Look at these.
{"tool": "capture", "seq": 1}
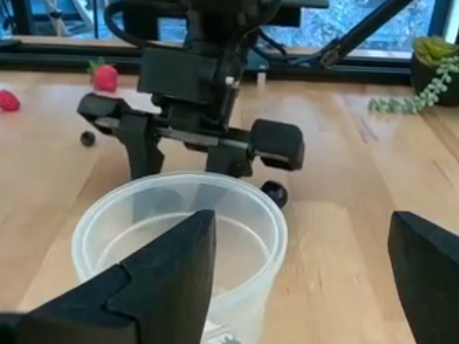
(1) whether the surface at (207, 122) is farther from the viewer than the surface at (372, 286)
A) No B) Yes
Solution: B) Yes
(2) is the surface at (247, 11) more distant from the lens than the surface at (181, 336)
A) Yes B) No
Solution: A) Yes
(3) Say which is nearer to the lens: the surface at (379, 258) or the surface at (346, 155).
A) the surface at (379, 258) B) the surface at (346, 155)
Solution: A) the surface at (379, 258)
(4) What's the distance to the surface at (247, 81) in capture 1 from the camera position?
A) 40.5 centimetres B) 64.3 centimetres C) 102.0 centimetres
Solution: B) 64.3 centimetres
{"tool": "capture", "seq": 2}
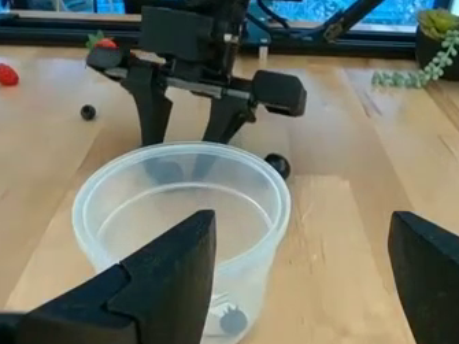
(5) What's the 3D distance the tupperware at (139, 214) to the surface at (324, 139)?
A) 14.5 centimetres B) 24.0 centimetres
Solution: B) 24.0 centimetres
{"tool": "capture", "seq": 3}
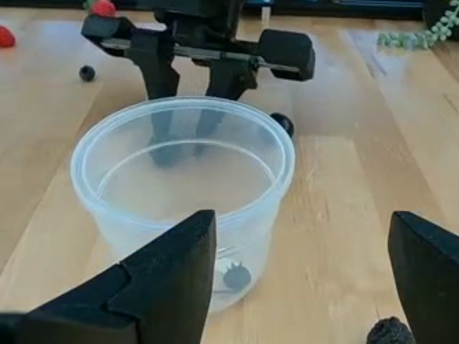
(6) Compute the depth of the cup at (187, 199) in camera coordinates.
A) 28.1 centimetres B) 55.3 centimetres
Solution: A) 28.1 centimetres
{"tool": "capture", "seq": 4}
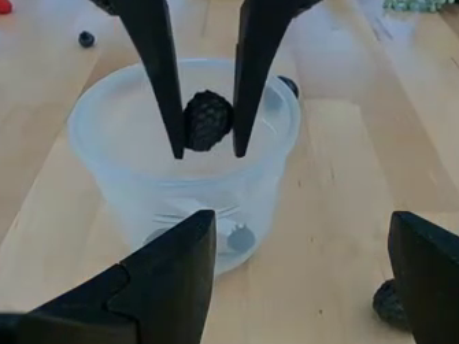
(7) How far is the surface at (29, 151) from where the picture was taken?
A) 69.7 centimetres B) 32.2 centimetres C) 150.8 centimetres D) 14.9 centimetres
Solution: B) 32.2 centimetres
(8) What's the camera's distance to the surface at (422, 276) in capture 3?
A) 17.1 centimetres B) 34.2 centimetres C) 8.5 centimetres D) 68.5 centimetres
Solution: C) 8.5 centimetres
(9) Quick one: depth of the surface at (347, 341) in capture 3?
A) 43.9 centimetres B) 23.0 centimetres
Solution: B) 23.0 centimetres
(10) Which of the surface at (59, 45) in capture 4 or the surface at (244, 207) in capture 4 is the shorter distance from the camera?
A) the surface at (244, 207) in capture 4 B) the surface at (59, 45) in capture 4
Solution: A) the surface at (244, 207) in capture 4
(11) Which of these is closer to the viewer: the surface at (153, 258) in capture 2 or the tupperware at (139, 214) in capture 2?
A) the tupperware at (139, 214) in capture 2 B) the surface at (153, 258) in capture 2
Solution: B) the surface at (153, 258) in capture 2
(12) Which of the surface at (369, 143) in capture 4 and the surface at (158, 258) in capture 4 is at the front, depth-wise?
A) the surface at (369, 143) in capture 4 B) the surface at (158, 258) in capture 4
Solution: B) the surface at (158, 258) in capture 4
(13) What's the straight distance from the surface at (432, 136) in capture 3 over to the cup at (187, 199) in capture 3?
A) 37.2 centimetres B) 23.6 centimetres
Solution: B) 23.6 centimetres
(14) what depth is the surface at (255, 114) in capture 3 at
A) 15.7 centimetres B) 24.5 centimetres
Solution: B) 24.5 centimetres
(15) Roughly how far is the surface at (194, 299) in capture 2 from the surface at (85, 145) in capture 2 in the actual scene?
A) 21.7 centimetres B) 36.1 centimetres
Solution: B) 36.1 centimetres
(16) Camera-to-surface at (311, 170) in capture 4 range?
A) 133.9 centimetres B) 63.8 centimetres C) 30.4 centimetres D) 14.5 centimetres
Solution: C) 30.4 centimetres
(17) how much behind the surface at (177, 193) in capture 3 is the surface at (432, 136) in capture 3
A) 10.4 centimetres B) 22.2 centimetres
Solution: A) 10.4 centimetres
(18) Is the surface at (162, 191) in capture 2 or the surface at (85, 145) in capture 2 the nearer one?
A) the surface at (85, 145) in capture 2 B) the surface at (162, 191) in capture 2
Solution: B) the surface at (162, 191) in capture 2
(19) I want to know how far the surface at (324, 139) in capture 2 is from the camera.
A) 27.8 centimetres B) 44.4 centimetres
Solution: B) 44.4 centimetres
